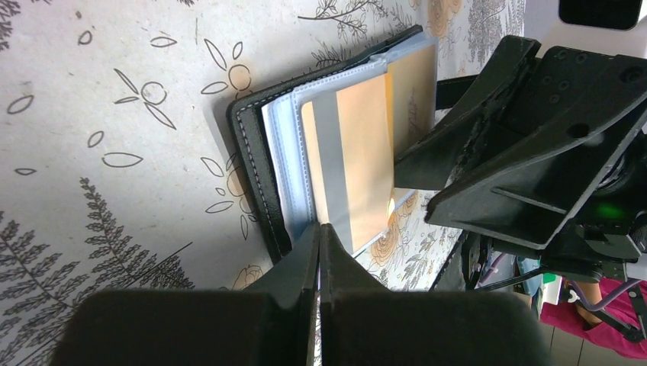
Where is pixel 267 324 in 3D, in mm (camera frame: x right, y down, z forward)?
(-6, 15, 35)

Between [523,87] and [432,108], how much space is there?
0.05 metres

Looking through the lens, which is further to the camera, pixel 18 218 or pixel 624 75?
pixel 624 75

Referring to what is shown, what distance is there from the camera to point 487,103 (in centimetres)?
18.6

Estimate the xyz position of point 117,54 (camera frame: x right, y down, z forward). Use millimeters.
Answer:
(-54, -34, 85)

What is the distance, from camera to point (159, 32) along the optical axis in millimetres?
92

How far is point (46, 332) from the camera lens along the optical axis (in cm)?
8.0

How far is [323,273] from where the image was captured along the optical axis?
0.09 meters

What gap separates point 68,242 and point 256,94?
2.73 inches

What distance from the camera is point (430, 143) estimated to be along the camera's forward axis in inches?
7.11

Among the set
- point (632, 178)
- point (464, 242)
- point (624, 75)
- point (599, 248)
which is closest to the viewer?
point (624, 75)

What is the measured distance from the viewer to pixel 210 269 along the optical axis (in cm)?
11.6

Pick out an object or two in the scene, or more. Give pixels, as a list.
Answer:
- clear sleeves [294,152]

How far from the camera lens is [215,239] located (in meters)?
0.12

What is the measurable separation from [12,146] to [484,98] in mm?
202

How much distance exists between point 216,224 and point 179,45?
0.06m

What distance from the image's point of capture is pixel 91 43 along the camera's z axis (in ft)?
0.26

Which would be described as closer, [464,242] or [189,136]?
[189,136]
